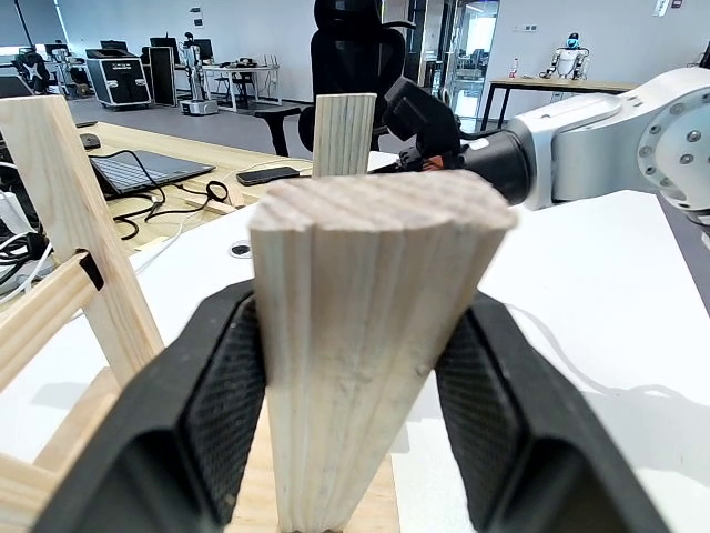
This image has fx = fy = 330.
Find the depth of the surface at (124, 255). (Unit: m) The z-distance from the camera to the surface at (124, 255) is 0.193 m.
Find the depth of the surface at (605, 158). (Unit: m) The z-distance from the camera to the surface at (605, 158) is 0.200 m.
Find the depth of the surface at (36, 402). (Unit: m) The z-distance from the camera to the surface at (36, 402) is 0.271 m.
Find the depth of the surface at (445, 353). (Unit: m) The z-distance from the camera to the surface at (445, 353) is 0.078 m.
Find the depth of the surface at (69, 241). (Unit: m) The z-distance from the camera to the surface at (69, 241) is 0.181 m.
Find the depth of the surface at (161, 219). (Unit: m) The z-distance from the camera to the surface at (161, 219) is 0.573 m.
